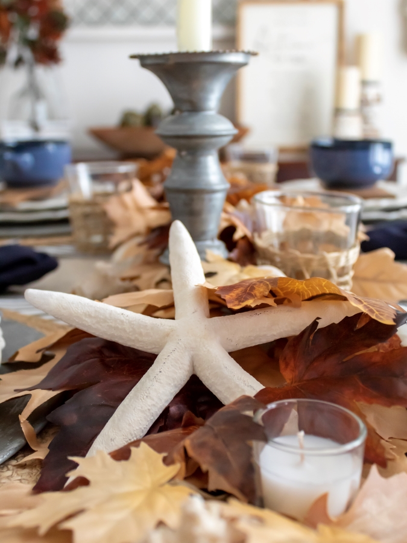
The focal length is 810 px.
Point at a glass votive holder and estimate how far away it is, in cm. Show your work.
Location: (309, 456)
Edge pixels: (298, 519), (318, 400)
Size in the image = √((318 - 298)² + (519 - 400)²) = 121 px
Actual size ≈ 6.1 cm
Distance from the camera = focal length · actual size / size in the image = 810 · 6.1 / 121 = 40.8 cm
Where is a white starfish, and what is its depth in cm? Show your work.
Location: (182, 339)
Edge pixels: (28, 300), (358, 310)
Size in the image = √((358 - 28)² + (310 - 300)²) = 330 px
Actual size ≈ 20.5 cm
Distance from the camera = focal length · actual size / size in the image = 810 · 20.5 / 330 = 50.3 cm
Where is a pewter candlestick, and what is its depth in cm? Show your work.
Location: (196, 138)
Edge pixels: (195, 53), (204, 259)
Size in the image = √((204 - 195)² + (259 - 53)²) = 206 px
Actual size ≈ 17.1 cm
Distance from the camera = focal length · actual size / size in the image = 810 · 17.1 / 206 = 67.2 cm
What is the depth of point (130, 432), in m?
0.47
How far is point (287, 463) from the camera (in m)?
0.41
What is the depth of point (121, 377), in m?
0.52
